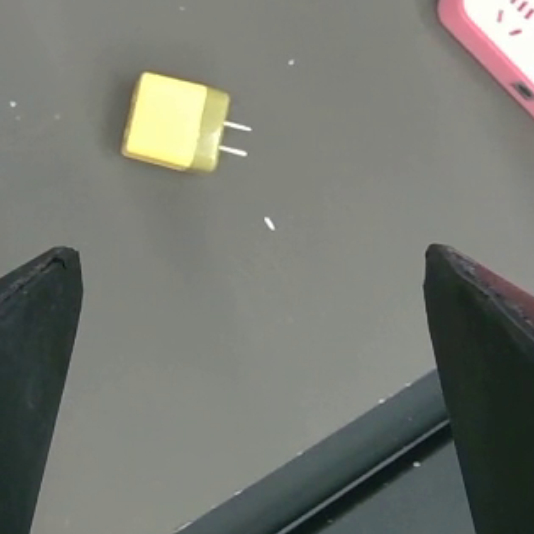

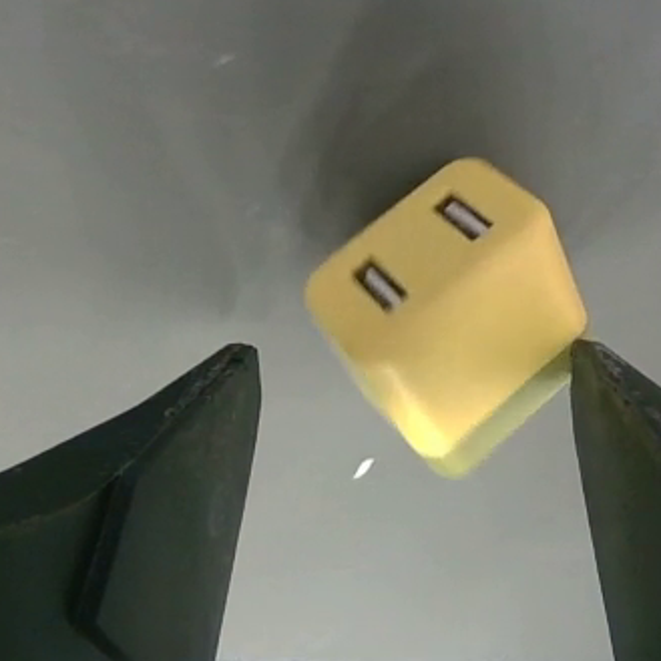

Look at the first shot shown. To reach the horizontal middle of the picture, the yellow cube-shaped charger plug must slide right.
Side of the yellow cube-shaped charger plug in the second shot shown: right.
